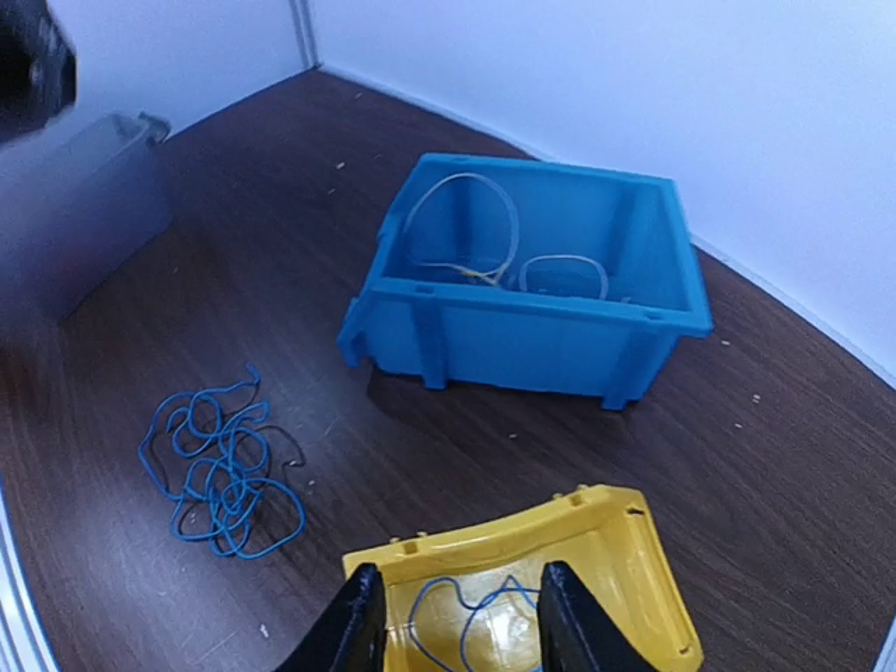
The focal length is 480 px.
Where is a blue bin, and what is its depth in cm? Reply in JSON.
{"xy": [532, 343], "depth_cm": 30.4}
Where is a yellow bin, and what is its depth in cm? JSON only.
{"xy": [490, 532], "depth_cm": 22.1}
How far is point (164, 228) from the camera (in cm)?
50.1
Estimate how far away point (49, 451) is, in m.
0.32
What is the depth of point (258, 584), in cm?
27.1
